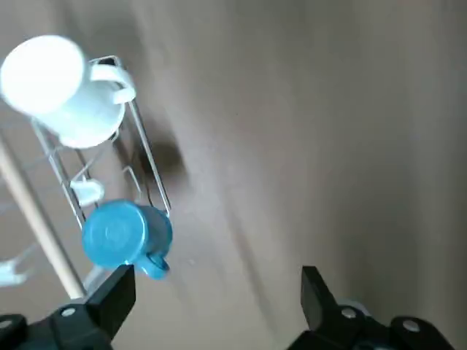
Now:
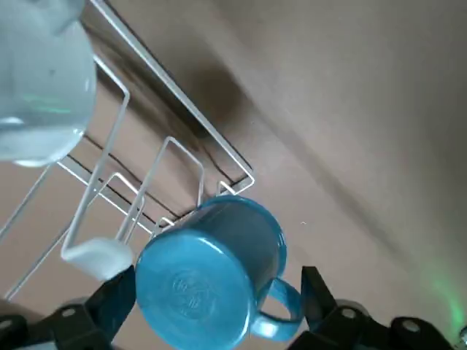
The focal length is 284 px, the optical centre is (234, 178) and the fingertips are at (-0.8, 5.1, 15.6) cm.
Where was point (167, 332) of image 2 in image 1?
[91, 249]
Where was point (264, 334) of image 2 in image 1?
[146, 270]
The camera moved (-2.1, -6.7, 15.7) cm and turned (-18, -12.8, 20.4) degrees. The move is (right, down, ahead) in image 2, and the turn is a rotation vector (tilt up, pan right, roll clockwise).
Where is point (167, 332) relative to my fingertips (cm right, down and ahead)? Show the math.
In image 1: (91, 249)
Lens distortion: small
Corrected for the turn = (91, 249) rotated by (18, 12.8, -20.4) degrees = (182, 187)
Shift in y = 187 - 332 = -145 px
Pixels from centre = 187 - 178 = 9 px
Depth = (focal length · move down - pixels from centre · move ahead) / shift = (284 · (-6.7) - 9 · 15.7) / (-145) = (-1902.8 - 141.3) / (-145) = -2044.1 / (-145) = 14.1 cm
Right of the camera = (x - centre x) · depth / focal length = (167 - 234) · 14.1 / 284 = -3.3 cm
Down from the camera = (y - centre y) · depth / focal length = (332 - 178) · 14.1 / 284 = 7.6 cm
Offset = (right, down, depth) - fingertips = (-3.3, 7.6, 14.1) - (-0.8, 5.1, 15.6) = (-2.5, 2.5, -1.5) cm
Is that point where the fingertips would close? no
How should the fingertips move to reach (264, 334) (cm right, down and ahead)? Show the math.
In image 1: (146, 270)
Lens distortion: small
Corrected for the turn = (146, 270) rotated by (18, 12.8, -20.4) degrees = (233, 189)
Shift in y = 189 - 334 = -145 px
Pixels from centre = 189 - 178 = 11 px
Depth = (focal length · move down - pixels from centre · move ahead) / shift = (284 · (-6.7) - 11 · 15.7) / (-145) = (-1902.8 - 172.7) / (-145) = -2075.5 / (-145) = 14.3 cm
Right of the camera = (x - centre x) · depth / focal length = (264 - 234) · 14.3 / 284 = 1.5 cm
Down from the camera = (y - centre y) · depth / focal length = (334 - 178) · 14.3 / 284 = 7.9 cm
Offset = (right, down, depth) - fingertips = (1.5, 7.9, 14.3) - (-0.8, 5.1, 15.6) = (2.3, 2.8, -1.3) cm
Is that point where the fingertips would close? no
